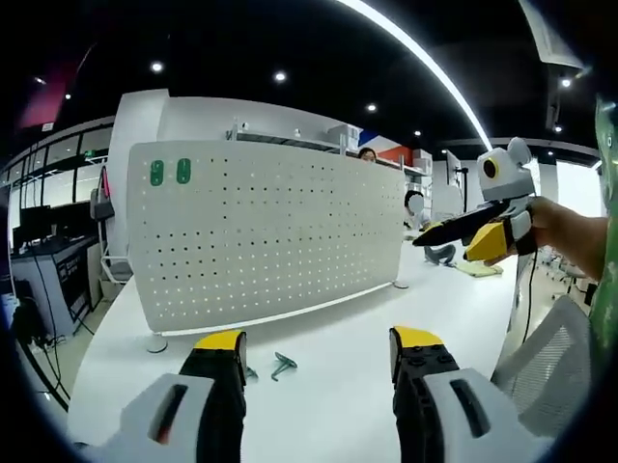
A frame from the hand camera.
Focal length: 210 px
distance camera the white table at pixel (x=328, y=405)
202 mm
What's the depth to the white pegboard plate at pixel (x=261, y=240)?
385 mm
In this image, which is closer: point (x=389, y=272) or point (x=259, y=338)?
point (x=259, y=338)
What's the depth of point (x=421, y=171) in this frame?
3957 mm
